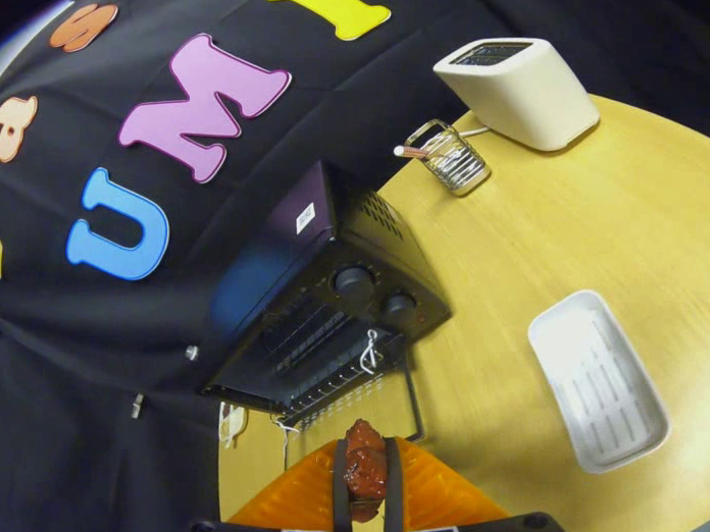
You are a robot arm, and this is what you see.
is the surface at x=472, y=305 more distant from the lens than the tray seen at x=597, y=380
Yep
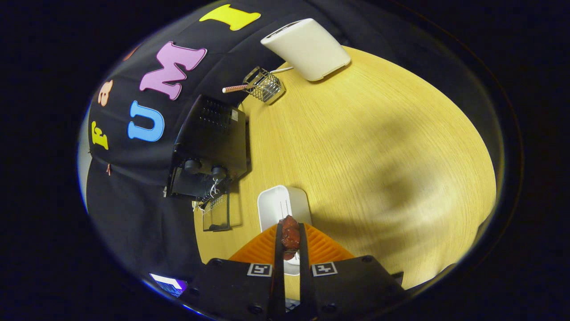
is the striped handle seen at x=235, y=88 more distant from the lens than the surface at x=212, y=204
Nope
